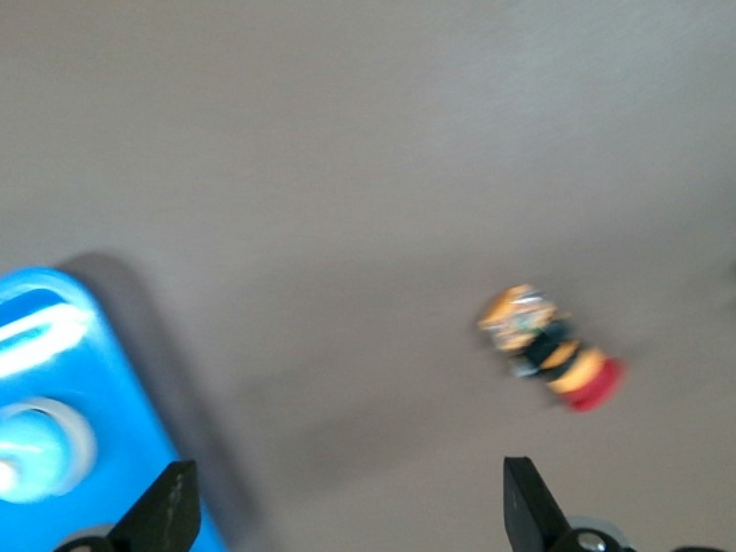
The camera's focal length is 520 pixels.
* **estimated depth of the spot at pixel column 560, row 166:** 299 millimeters.
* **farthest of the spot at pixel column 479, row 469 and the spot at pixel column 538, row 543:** The spot at pixel column 479, row 469.
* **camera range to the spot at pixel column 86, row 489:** 360 millimeters.
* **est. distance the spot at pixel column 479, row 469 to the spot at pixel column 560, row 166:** 197 millimeters.
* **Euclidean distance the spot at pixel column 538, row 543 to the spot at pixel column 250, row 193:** 257 millimeters.
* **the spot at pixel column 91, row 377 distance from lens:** 346 millimeters.
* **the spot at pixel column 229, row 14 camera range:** 303 millimeters.
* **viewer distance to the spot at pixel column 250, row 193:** 318 millimeters.
